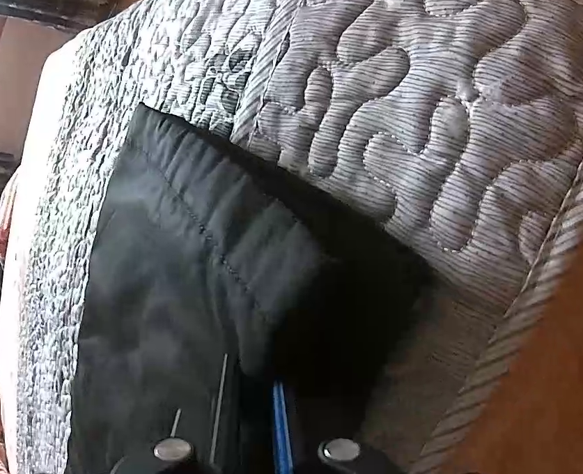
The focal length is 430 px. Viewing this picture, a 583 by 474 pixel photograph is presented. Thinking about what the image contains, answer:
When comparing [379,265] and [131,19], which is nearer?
[379,265]

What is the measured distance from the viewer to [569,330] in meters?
0.11

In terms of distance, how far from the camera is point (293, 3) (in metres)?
0.19

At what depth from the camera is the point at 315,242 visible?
0.13 meters

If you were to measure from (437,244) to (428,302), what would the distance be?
19 mm

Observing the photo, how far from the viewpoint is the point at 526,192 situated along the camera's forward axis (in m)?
0.11

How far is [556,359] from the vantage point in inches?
4.24

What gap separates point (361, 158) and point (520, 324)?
0.265ft

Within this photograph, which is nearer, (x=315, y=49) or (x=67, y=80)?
(x=315, y=49)

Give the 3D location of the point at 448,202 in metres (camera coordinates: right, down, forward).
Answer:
(0.049, -0.011, 0.127)

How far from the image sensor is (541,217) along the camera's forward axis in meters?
0.11

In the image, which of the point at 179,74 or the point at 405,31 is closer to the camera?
the point at 405,31

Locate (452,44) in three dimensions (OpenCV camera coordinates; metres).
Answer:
(0.056, -0.066, 0.129)

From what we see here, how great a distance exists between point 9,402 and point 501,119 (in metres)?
1.40

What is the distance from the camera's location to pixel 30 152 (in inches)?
41.26

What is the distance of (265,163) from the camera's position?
7.14 inches

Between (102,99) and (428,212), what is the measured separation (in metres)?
0.41
